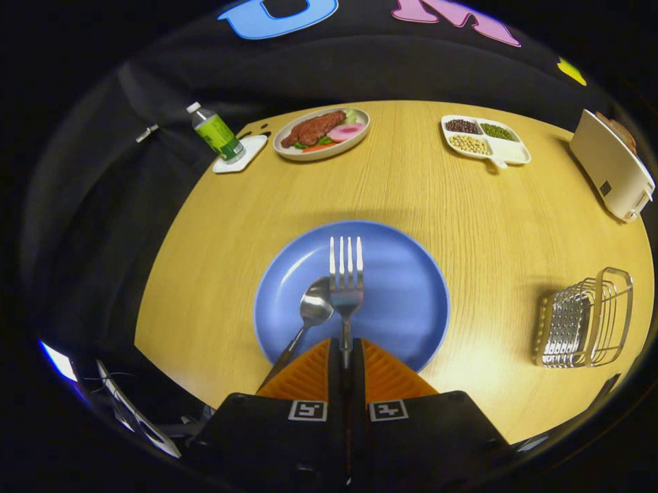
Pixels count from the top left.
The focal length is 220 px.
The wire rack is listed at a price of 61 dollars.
Next, the distance between point <227, 308> and point <297, 186>. Report lengths in centimetres.
Answer: approximately 25 centimetres
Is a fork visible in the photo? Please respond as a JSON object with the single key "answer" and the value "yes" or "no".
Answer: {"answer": "yes"}
In three-dimensional space, how far apart are the blue plate at <404, 288> and the wooden table at <494, 226> (centimetres)?
Answer: approximately 15 centimetres
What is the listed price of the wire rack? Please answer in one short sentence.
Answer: The listed price of the wire rack is 61 dollars.
So which is further, point <297, 186> or the blue plate at <404, 288>?
Answer: point <297, 186>
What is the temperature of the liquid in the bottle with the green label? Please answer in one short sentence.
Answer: The temperature of the liquid cannot be determined from the photo.
distance from camera to the wooden table at <494, 226> (centimetres)?
Answer: approximately 22 centimetres
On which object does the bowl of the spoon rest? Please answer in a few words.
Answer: On the blue plate.
